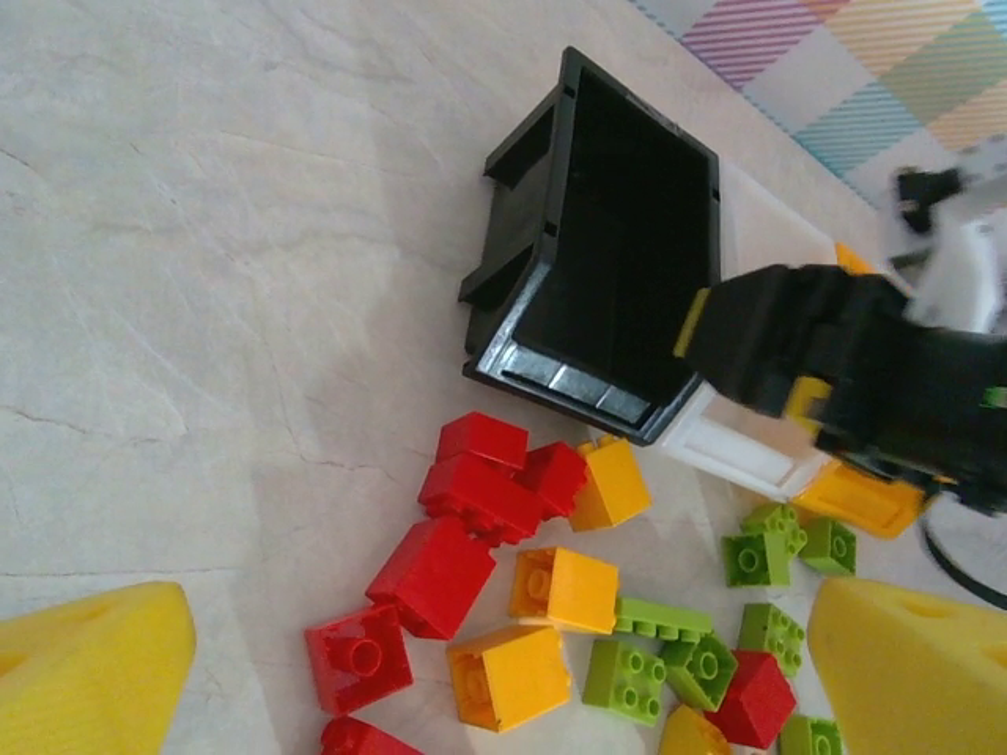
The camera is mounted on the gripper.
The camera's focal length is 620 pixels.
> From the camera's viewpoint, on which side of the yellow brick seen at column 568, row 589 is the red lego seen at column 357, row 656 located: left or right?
left
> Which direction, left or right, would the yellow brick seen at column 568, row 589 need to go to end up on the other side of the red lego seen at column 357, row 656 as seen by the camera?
left
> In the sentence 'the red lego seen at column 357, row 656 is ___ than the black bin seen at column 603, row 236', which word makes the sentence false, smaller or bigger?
bigger
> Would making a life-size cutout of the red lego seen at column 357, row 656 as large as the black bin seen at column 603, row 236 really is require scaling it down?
no
